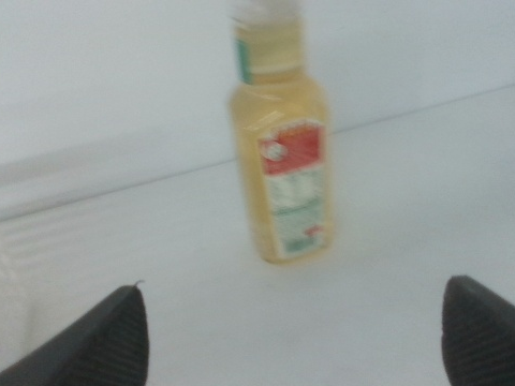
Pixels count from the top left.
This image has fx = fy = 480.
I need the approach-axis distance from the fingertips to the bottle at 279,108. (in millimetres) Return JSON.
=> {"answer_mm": 194}
